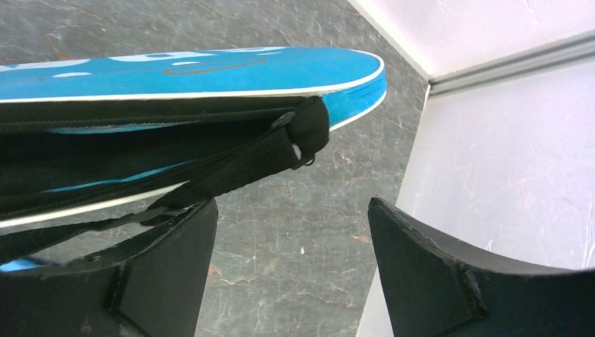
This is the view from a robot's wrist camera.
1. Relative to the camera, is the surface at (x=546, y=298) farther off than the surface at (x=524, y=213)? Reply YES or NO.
NO
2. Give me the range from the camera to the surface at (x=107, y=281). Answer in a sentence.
The depth is 6.2 centimetres.
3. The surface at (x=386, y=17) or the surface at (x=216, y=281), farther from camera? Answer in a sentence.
The more distant is the surface at (x=386, y=17).
